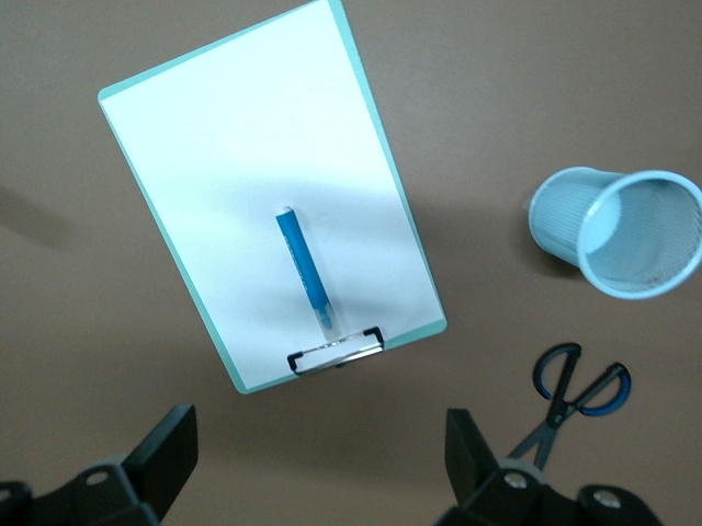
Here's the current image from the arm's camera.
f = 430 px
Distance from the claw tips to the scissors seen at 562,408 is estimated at fourteen inches.
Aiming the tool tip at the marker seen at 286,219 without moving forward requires two inches left and three inches up.
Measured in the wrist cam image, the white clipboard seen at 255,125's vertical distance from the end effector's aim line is six inches up.
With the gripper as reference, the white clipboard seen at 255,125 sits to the left.
